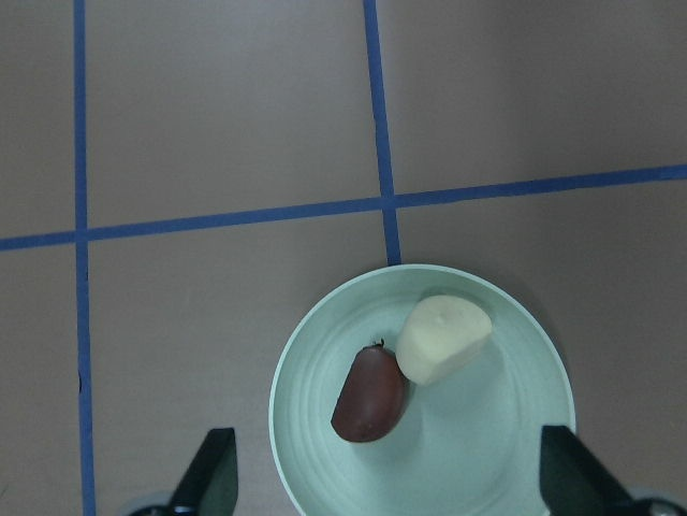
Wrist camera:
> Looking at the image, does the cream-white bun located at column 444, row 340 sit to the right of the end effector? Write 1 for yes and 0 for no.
1
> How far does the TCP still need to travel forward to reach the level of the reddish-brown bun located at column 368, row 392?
5.9 in or so.
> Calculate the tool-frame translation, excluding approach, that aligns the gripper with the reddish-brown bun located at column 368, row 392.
Move the gripper 0.1 in right and 1.7 in down.
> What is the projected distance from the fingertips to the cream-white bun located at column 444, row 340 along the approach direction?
5.6 in forward.
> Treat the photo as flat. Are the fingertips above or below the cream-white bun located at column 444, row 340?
In the photo, the fingertips are below the cream-white bun located at column 444, row 340.
